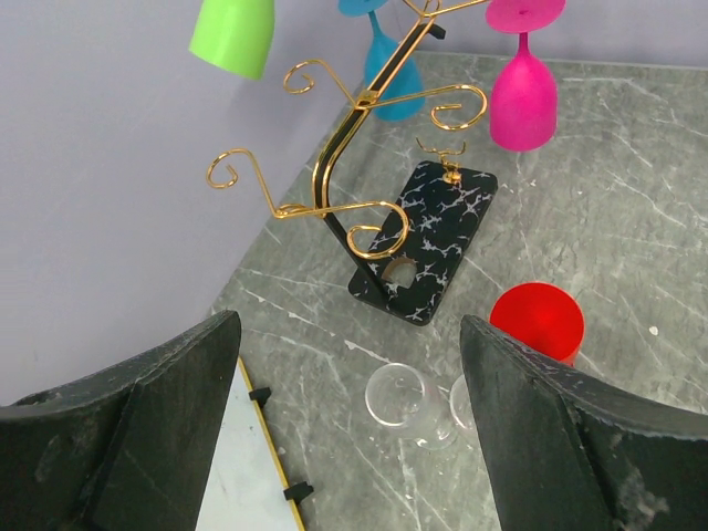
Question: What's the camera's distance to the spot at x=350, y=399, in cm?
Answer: 60.5 centimeters.

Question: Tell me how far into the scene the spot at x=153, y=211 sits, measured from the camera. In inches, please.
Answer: I'd say 25.0 inches.

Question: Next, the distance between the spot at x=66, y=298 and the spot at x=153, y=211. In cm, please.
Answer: Somewhere around 16.4 centimeters.

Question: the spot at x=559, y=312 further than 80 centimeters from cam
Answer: nope

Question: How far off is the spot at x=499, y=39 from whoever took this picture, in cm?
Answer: Looks like 81.8 centimeters.

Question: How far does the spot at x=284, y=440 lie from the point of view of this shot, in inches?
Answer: 24.1 inches or so.

